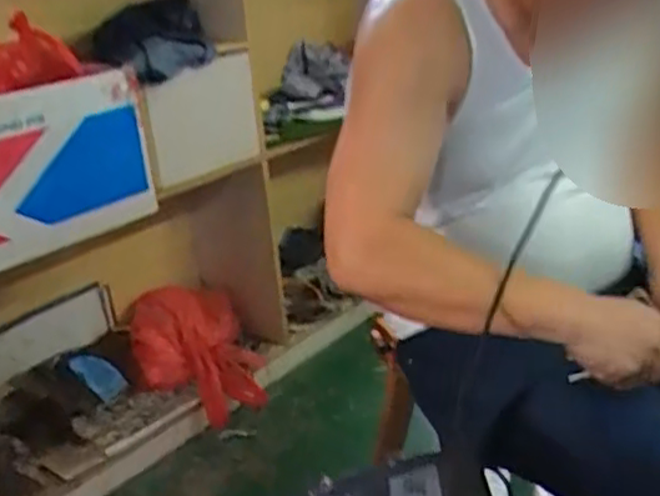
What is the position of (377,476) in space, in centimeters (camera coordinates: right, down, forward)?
(5.2, 25.0, 80.8)

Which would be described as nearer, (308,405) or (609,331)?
(609,331)

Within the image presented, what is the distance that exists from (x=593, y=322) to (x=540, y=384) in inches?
4.60

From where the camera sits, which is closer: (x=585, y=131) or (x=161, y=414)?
(x=585, y=131)

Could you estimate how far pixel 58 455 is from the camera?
152.3 centimetres

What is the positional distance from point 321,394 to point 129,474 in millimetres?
493

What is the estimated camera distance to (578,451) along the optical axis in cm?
83.6

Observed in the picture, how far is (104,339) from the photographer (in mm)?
1756

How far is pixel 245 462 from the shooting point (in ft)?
5.36

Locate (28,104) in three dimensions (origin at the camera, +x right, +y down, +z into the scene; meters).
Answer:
(-0.488, -0.232, 1.160)

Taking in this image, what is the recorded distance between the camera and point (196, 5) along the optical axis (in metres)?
1.56

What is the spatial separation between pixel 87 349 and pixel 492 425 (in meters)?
1.14

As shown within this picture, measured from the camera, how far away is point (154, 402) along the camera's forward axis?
1.66 metres

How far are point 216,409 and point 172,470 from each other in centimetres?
18.2

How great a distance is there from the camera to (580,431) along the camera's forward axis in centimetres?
82.7

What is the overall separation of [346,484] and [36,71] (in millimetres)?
921

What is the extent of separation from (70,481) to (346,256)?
1.04 meters

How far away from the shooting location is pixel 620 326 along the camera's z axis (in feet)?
2.43

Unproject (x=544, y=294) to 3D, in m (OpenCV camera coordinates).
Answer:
(0.214, 0.046, 0.750)

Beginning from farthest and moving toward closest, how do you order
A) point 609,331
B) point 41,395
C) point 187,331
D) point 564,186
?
point 187,331 > point 41,395 > point 564,186 > point 609,331

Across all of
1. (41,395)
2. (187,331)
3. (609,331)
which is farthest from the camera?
(187,331)

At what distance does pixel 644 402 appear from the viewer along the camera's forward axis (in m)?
0.78

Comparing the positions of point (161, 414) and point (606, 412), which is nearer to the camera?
point (606, 412)
